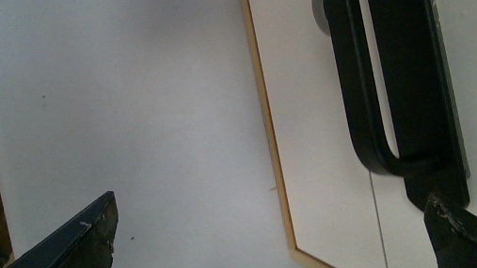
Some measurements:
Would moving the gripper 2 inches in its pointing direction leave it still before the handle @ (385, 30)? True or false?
true

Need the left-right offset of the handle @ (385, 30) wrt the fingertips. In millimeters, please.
54 millimeters right

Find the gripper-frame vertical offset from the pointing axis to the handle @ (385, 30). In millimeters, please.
24 millimeters up

